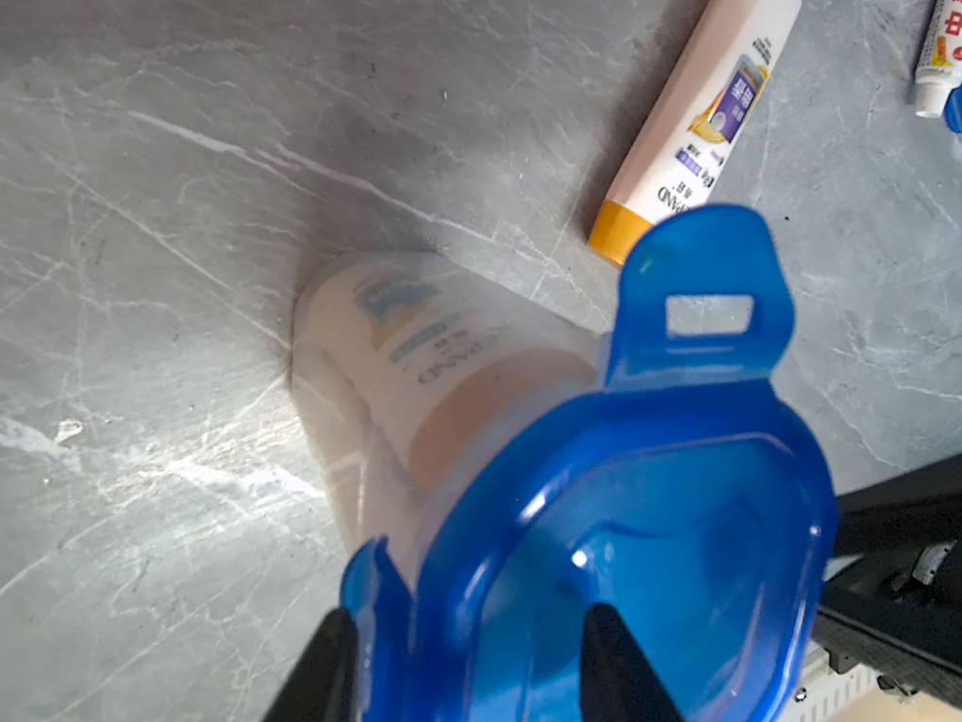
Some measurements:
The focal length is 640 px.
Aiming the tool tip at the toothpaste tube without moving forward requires 0.23m right and 0.03m up.
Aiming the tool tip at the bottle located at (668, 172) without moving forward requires 0.07m right and 0.01m up.
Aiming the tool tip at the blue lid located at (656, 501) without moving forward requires 0.03m right and 0.02m up.
